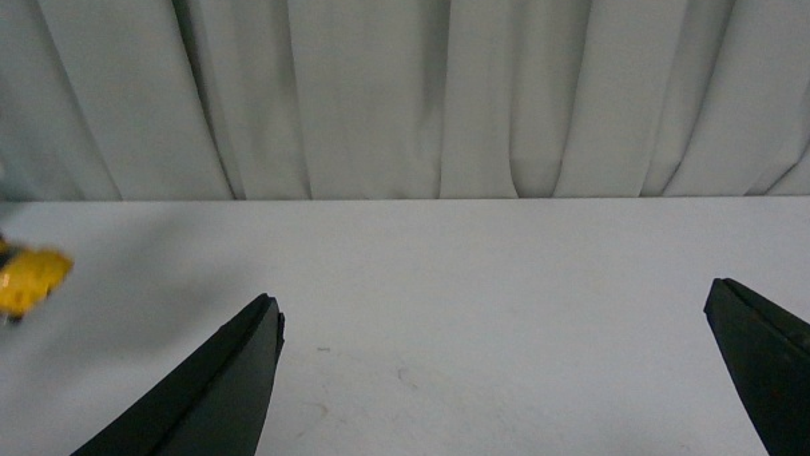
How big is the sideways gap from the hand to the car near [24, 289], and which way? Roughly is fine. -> 22 cm left
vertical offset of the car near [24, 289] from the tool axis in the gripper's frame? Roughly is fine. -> 12 cm down
